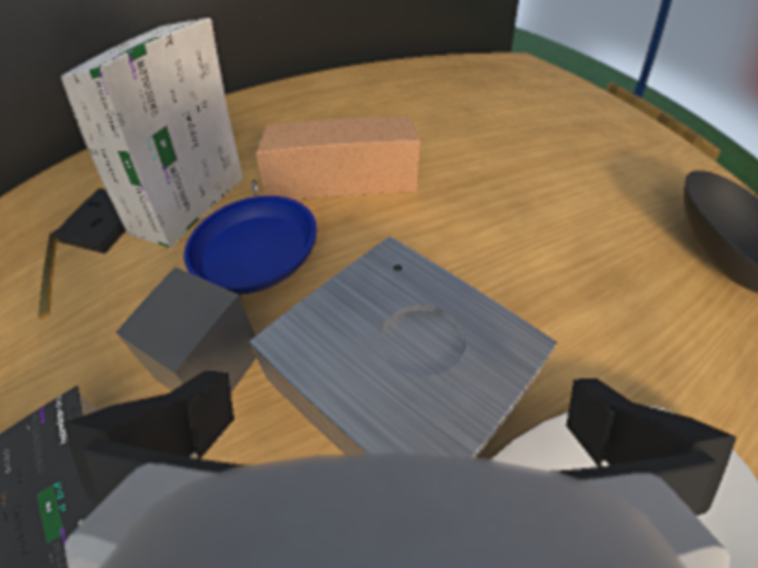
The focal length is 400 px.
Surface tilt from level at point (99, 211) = 1°
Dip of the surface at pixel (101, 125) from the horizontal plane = 90°
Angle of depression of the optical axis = 48°
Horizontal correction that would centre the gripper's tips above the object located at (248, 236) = 0.157 meters
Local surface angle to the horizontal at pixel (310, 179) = 90°
